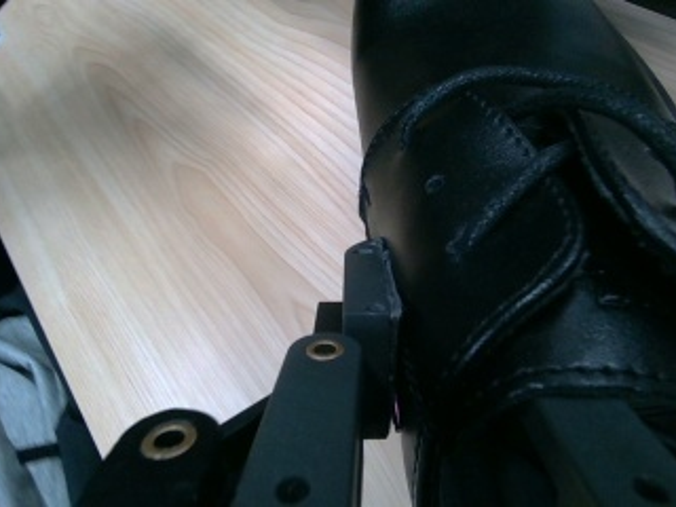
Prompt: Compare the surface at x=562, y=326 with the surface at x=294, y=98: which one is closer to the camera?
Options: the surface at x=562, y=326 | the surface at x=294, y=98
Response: the surface at x=562, y=326

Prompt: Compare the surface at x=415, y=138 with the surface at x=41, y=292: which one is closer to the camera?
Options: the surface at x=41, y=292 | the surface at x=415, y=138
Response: the surface at x=415, y=138

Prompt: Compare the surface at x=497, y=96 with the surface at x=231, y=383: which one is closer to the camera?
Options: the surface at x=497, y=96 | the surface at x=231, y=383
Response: the surface at x=497, y=96

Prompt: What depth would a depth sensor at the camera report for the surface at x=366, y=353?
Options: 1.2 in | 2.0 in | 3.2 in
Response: 3.2 in

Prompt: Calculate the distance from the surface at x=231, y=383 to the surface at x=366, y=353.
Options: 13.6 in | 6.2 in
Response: 6.2 in

